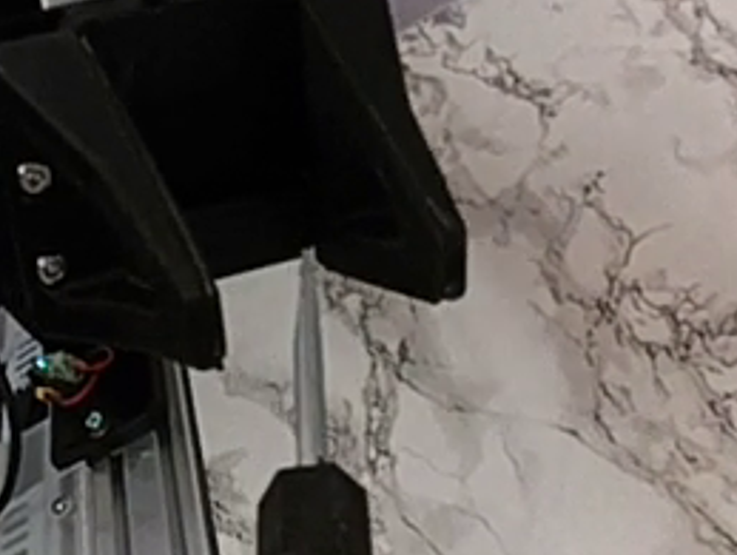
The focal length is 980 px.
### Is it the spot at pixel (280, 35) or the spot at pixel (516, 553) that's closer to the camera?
spot at pixel (280, 35)

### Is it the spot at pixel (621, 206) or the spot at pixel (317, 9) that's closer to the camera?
spot at pixel (317, 9)

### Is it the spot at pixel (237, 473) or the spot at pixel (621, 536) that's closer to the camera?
spot at pixel (621, 536)

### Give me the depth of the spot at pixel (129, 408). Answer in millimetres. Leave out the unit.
484

